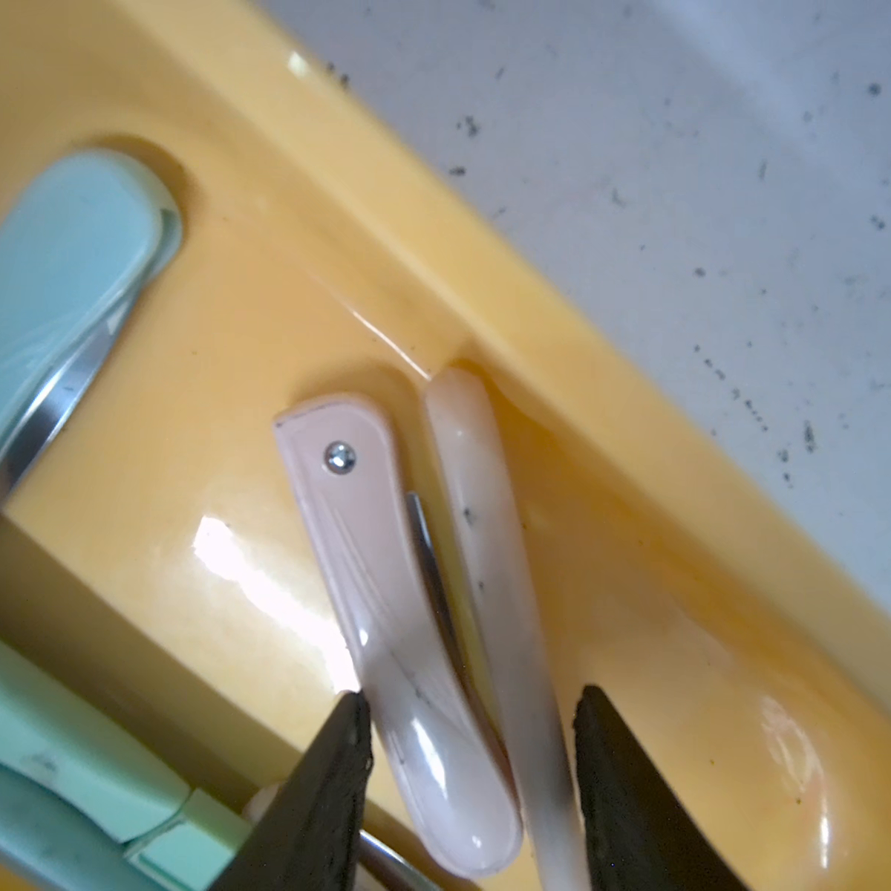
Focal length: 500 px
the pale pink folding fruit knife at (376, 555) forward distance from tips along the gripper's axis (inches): 0.4
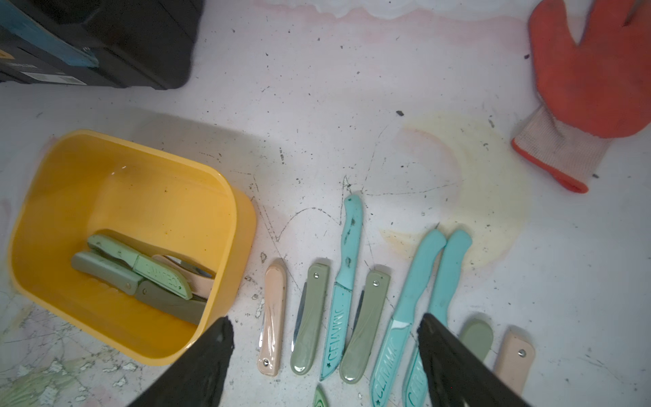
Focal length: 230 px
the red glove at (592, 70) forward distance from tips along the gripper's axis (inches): 6.9
